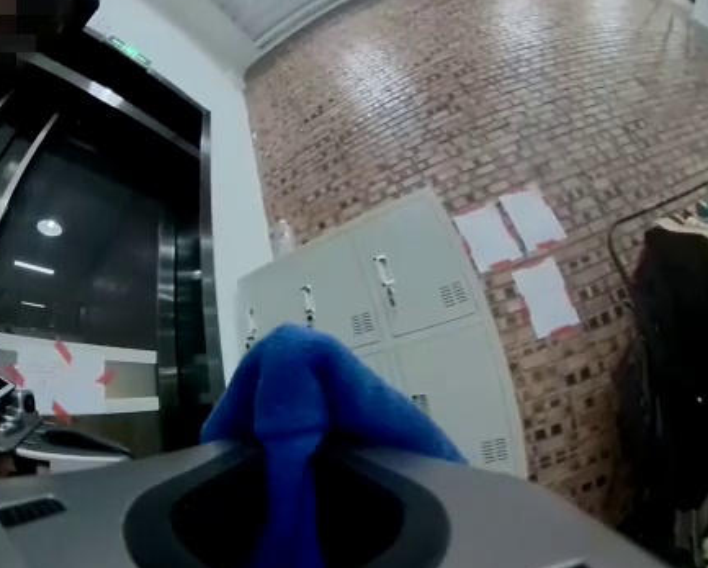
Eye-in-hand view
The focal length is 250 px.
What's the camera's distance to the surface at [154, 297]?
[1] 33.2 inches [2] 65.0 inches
[1] 33.2 inches

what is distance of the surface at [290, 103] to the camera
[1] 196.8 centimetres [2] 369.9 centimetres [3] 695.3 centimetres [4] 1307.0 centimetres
[1] 196.8 centimetres

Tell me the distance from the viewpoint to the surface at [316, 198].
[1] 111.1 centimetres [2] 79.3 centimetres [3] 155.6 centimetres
[3] 155.6 centimetres

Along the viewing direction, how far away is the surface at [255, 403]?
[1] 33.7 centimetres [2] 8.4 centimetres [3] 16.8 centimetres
[2] 8.4 centimetres

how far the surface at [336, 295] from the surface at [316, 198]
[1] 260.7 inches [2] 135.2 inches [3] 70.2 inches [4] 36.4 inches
[4] 36.4 inches

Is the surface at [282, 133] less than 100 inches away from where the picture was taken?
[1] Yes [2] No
[1] Yes

